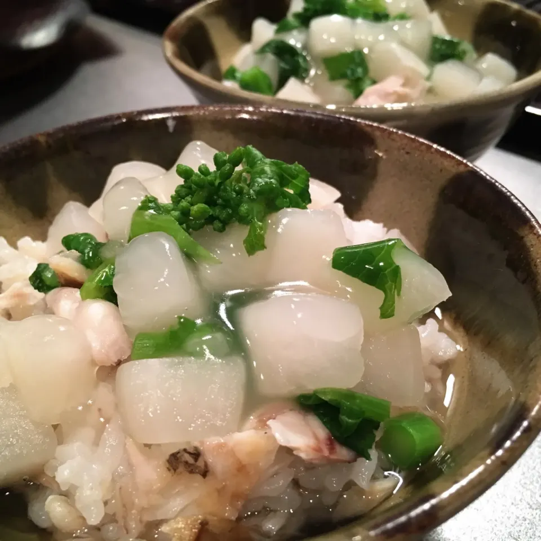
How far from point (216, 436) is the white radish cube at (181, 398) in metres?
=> 0.008 m
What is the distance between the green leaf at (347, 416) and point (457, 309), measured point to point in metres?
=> 0.044 m
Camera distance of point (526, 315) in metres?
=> 0.152 m
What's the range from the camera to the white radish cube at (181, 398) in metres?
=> 0.141 m
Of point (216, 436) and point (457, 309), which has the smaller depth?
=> point (216, 436)
